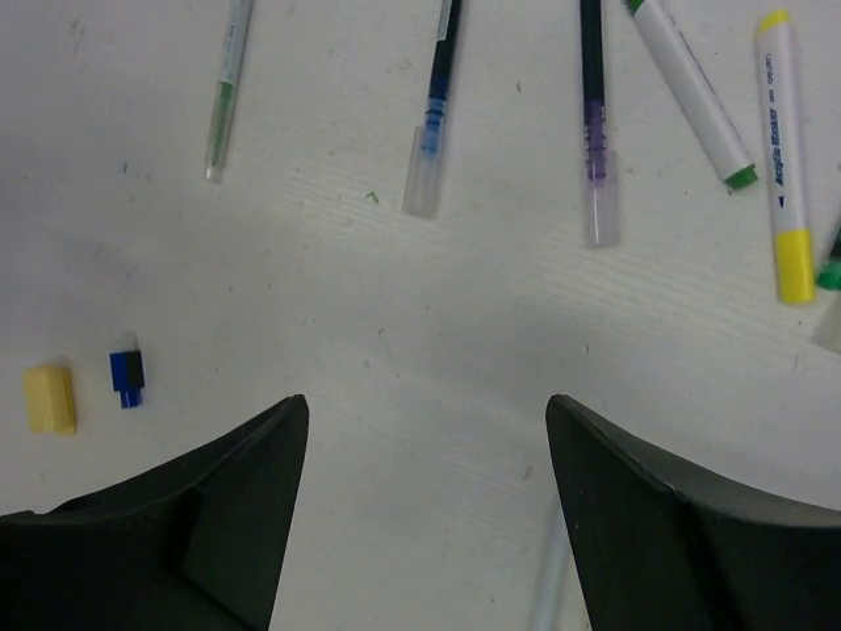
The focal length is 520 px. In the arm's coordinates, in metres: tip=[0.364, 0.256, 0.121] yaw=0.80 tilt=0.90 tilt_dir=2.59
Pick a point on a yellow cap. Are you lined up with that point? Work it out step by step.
Yellow cap: at (795, 266)
Where the gripper would land if it went straight down: (485, 359)
Offset right in the picture ≈ 0.131 m
Offset up in the picture ≈ 0.043 m
Picture right, in the arm's axes = (cos(yaw), sin(yaw)) = (cos(0.80), sin(0.80)) = (0.697, 0.717)
Picture up, in the arm's axes = (-sin(yaw), cos(yaw)) = (-0.717, 0.697)
Move = offset right × picture right + offset up × picture up = 0.131 × (0.697, 0.717) + 0.043 × (-0.717, 0.697) = (0.060, 0.124) m
New position = tip + move = (0.364, 0.256) + (0.060, 0.124) = (0.424, 0.380) m
Distance to move = √(0.060² + 0.124²) = 0.138 m
Lined up (within 0.02 m)? 0.138 ≥ 0.02, so no
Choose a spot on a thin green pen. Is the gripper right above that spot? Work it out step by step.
Thin green pen: at (220, 111)
Where the gripper would land if it went straight down: (485, 359)
Offset right in the picture ≈ -0.146 m
Offset up in the picture ≈ 0.134 m
Picture right, in the arm's axes = (cos(yaw), sin(yaw)) = (cos(0.80), sin(0.80)) = (0.697, 0.717)
Picture up, in the arm's axes = (-sin(yaw), cos(yaw)) = (-0.717, 0.697)
Move = offset right × picture right + offset up × picture up = -0.146 × (0.697, 0.717) + 0.134 × (-0.717, 0.697) = (-0.198, -0.011) m
New position = tip + move = (0.364, 0.256) + (-0.198, -0.011) = (0.166, 0.245) m
Distance to move = √((-0.198)² + (-0.011)²) = 0.198 m
Lined up (within 0.02 m)? 0.198 ≥ 0.02, so no
